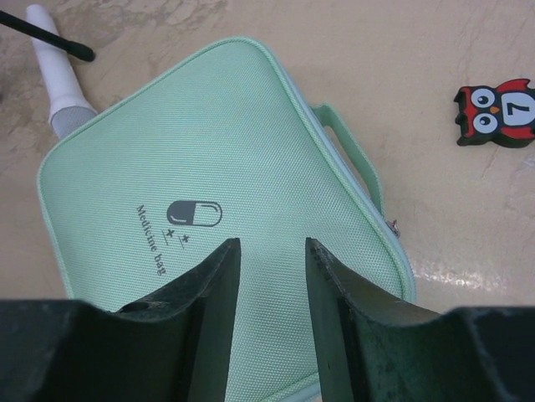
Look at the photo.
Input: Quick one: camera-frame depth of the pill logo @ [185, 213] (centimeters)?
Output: 21.9 centimeters
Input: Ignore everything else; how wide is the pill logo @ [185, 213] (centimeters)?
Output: 1.6 centimeters
